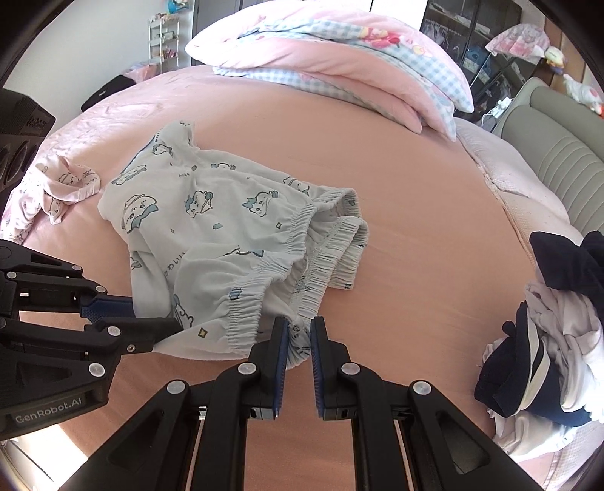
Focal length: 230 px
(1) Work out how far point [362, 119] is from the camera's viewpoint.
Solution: Close to 18.9 in.
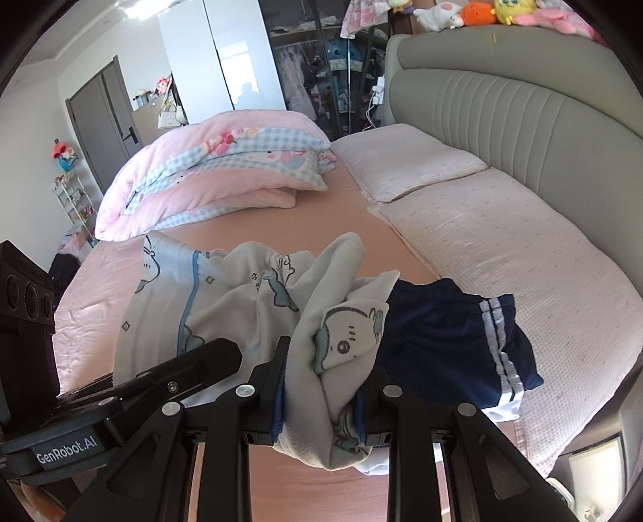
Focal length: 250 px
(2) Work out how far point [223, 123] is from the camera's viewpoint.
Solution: Close to 25.0 in.
